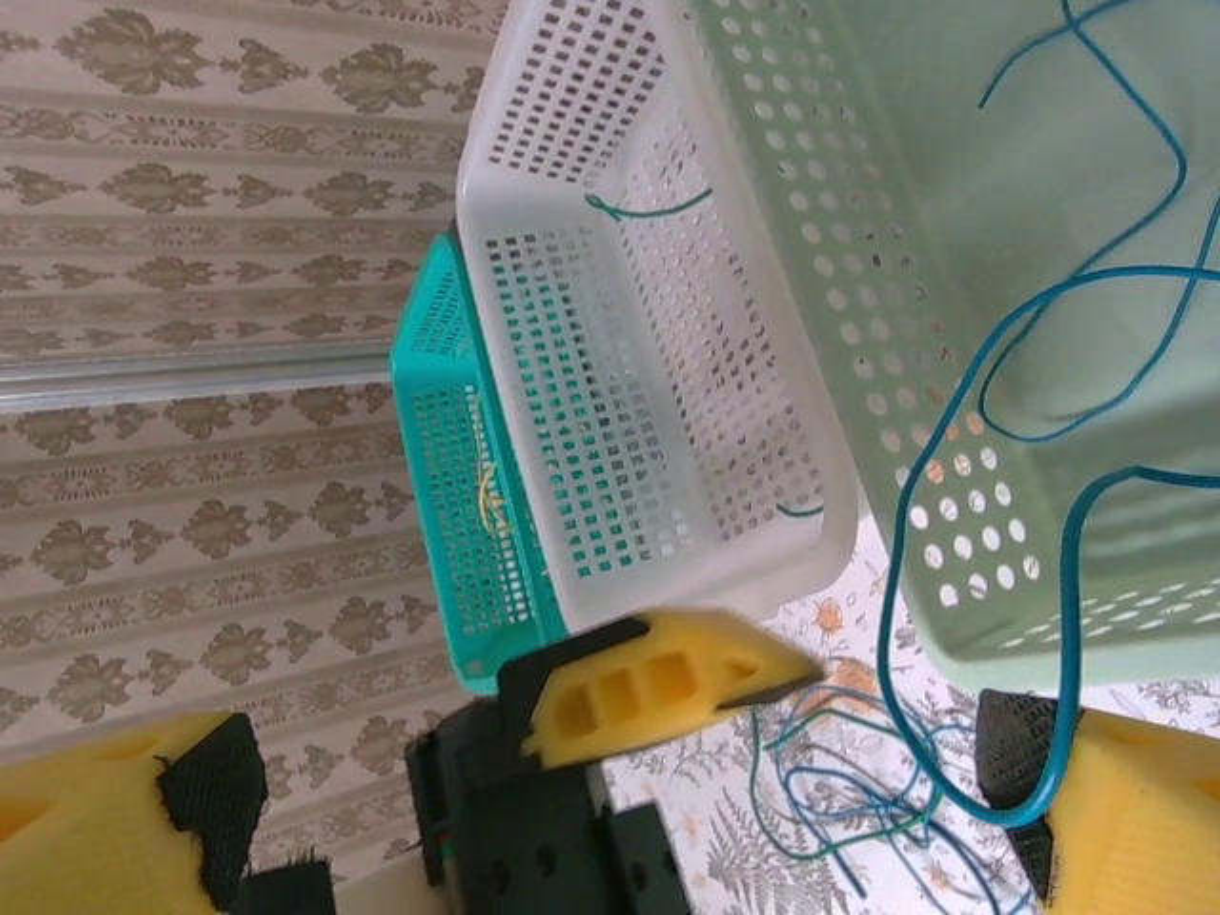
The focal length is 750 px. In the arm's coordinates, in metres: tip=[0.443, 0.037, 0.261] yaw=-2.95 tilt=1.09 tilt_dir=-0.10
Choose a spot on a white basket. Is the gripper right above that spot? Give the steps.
White basket: pixel (671, 414)
Going straight down, the gripper lands: right of the image
Error right in the image: about -0.348 m
Error up in the image: about -0.012 m
Image right, in the arm's axes = (cos(yaw), sin(yaw)) = (cos(-2.95), sin(-2.95)) = (-0.982, -0.190)
Image up, in the arm's axes = (-sin(yaw), cos(yaw)) = (0.190, -0.982)
Move = error right * image right + error up * image up = -0.348 * (-0.982, -0.190) + (-0.012) * (0.190, -0.982) = (0.339, 0.078) m
Goal = tip + move = (0.443, 0.037) + (0.339, 0.078) = (0.782, 0.115) m
Length of the move = sqrt(0.339^2 + 0.078^2) = 0.348 m
Lined up (within 0.02 m)? 0.348 >= 0.02, so no
